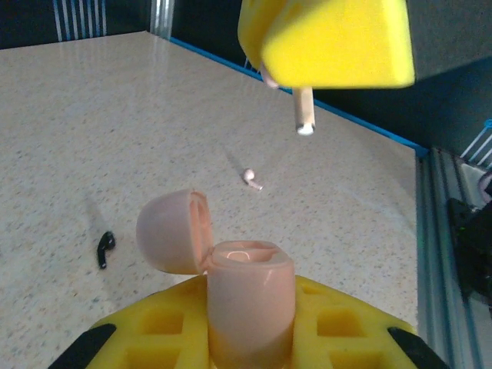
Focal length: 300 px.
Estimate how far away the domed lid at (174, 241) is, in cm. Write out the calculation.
Real size ~ 1.8 cm
Edge pixels: (170, 193), (178, 273)
Size in pixels = sqrt((178 - 170)**2 + (273 - 193)**2) = 80 px
Distance = focal length * real size / size in pixels = 300 * 1.8 / 80 = 6.8 cm
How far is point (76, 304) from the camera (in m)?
0.223
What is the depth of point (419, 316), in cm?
30.3
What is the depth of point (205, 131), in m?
0.458
